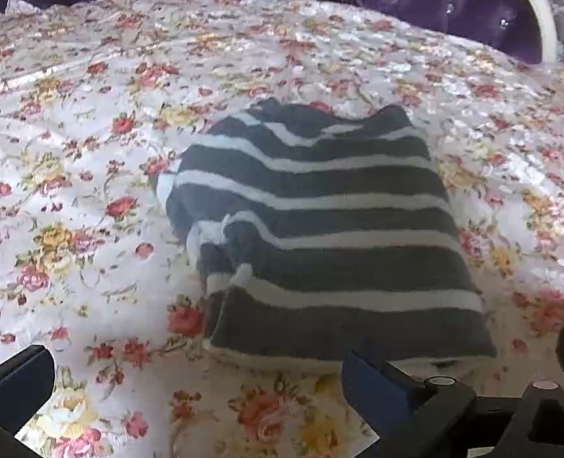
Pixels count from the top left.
Query: Depth check: is the spot at (452, 103) in front of the spot at (8, 331) from the camera's point of view?
Result: No
Query: Please identify which of the spot at (18, 152) and the spot at (563, 62) is nearest the camera.
Result: The spot at (18, 152)
Query: Work out how far the spot at (418, 394) is from the camera's viewpoint. Round it.
Result: 4 inches
Query: What's the straight distance from the spot at (18, 152) over to the spot at (72, 234)? Round it.
Result: 5 inches
